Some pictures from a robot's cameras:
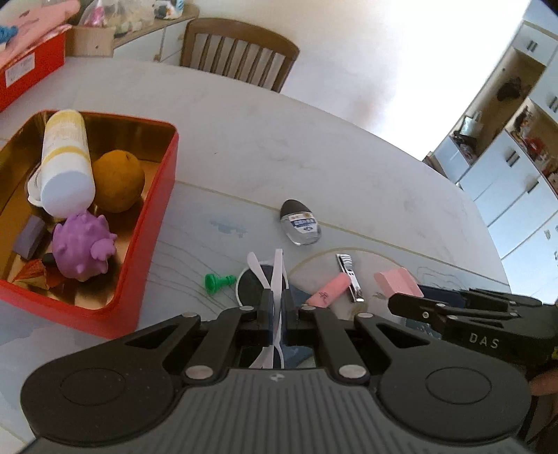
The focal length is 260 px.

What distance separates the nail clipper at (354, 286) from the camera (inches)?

The nail clipper at (354, 286) sits about 9.9 inches away.

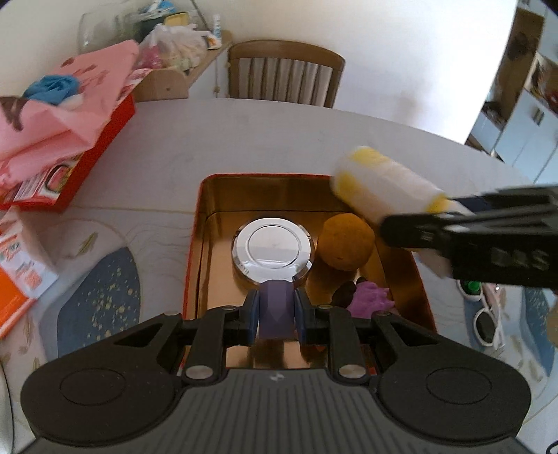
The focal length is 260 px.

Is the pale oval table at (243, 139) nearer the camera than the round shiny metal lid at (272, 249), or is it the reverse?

Looks like the round shiny metal lid.

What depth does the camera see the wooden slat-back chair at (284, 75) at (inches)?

Roughly 36.5 inches.

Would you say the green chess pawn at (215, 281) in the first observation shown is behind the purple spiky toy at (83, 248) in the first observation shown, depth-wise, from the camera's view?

Yes

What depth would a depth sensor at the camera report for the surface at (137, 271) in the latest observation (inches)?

Depth: 9.3 inches.

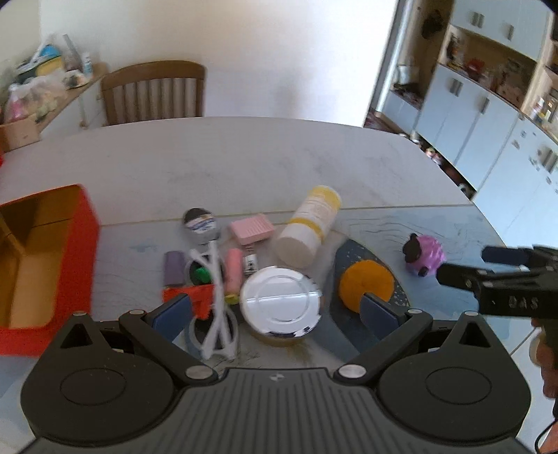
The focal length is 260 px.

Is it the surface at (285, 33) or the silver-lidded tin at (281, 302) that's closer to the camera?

The silver-lidded tin at (281, 302) is closer.

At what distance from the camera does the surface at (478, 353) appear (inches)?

I'd say 2.1 inches.

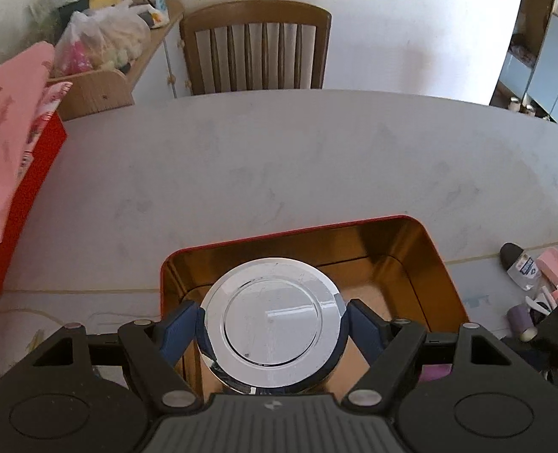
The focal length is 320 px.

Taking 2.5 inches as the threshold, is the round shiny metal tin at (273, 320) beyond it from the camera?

Yes

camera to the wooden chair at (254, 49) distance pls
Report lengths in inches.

Its depth is about 35.3 inches.

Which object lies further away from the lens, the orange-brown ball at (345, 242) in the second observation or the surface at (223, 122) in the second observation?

The surface at (223, 122) in the second observation is further.

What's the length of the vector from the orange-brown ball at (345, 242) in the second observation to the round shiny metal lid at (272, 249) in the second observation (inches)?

About 2.5 inches, straight-line.

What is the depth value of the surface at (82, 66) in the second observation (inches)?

I'd say 11.6 inches.

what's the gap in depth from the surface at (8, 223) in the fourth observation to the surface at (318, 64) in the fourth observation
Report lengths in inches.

Roughly 26.0 inches.

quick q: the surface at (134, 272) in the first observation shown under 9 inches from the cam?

Yes

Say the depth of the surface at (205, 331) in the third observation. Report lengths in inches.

Roughly 8.6 inches from the viewpoint.

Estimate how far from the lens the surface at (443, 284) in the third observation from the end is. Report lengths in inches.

It's 10.1 inches away.

